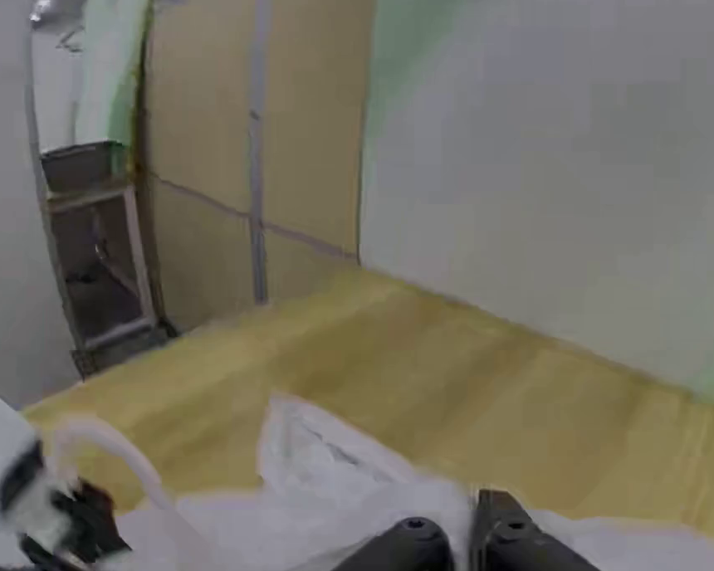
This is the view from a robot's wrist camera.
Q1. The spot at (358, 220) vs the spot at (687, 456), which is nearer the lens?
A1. the spot at (687, 456)

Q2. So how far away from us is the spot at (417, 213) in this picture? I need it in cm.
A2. 80.4 cm

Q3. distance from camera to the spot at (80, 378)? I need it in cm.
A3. 166.5 cm

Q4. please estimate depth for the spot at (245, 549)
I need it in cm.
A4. 35.6 cm

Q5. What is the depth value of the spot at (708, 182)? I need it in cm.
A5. 44.2 cm

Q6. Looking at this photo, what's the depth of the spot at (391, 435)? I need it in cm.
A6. 50.1 cm

